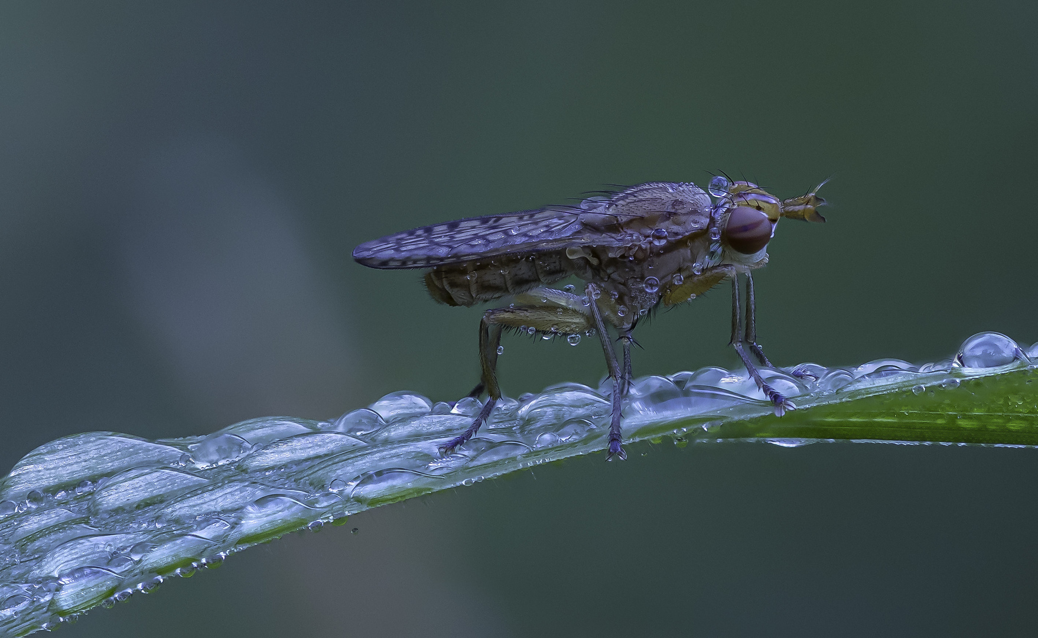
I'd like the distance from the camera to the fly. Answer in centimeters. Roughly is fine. 3
